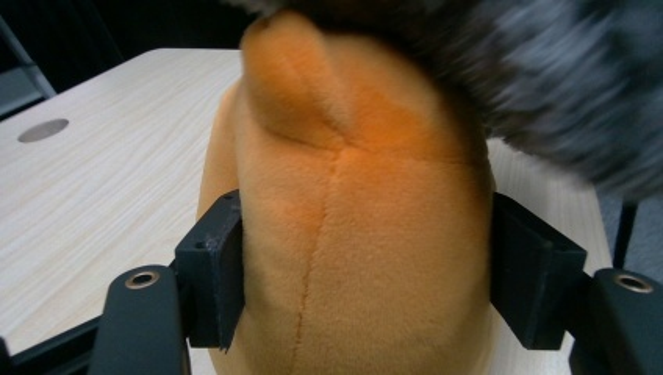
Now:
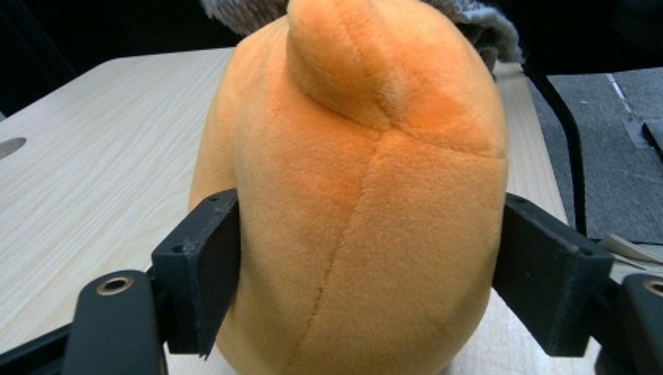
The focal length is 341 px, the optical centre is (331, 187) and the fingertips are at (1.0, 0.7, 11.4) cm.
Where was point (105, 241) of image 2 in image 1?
[132, 241]
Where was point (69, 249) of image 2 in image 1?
[97, 244]
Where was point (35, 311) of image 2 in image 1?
[57, 307]
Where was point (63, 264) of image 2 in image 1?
[89, 260]
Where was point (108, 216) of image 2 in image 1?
[138, 214]
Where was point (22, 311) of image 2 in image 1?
[44, 305]
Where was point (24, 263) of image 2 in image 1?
[53, 252]
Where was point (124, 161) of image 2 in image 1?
[159, 157]
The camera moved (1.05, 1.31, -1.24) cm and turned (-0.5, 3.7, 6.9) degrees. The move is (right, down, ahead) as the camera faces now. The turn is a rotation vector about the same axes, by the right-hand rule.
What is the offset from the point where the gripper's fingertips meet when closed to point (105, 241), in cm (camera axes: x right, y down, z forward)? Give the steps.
Same point in image 1: (132, 241)
Lens distortion: small
Corrected for the turn = (132, 241) rotated by (0.5, -3.7, -6.9) degrees = (110, 266)
Shift in y = 266 − 241 = 25 px
Pixels from centre = 266 − 187 = 79 px
Depth = (focal length × move down − pixels from centre × move ahead) ÷ shift = (341 × 1.31 − 79 × (-1.24)) ÷ 25 = (446.71 − (-97.96)) ÷ 25 = 544.67 ÷ 25 = 21.8 cm
Right of the camera ≈ -14.6 cm
Down from the camera ≈ 3.5 cm
From the fingertips = (right, down, depth) − fingertips = (-14.6, 3.5, 21.8) − (1.0, 0.7, 11.4) = (-15.6, 2.8, 10.4) cm
Between the fingers? no
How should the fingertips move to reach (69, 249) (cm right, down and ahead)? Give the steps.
Same point in image 1: (97, 244)
Lens distortion: small
Corrected for the turn = (97, 244) rotated by (0.5, -3.7, -6.9) degrees = (73, 274)
Shift in y = 274 − 249 = 25 px
Pixels from centre = 274 − 187 = 87 px
Depth = (focal length × move down − pixels from centre × move ahead) ÷ shift = (341 × 1.31 − 87 × (-1.24)) ÷ 25 = (446.71 − (-107.88)) ÷ 25 = 554.59 ÷ 25 = 22.2 cm
Right of the camera ≈ -17.3 cm
Down from the camera ≈ 4.1 cm
From the fingertips = (right, down, depth) − fingertips = (-17.3, 4.1, 22.2) − (1.0, 0.7, 11.4) = (-18.3, 3.4, 10.8) cm
Between the fingers? no
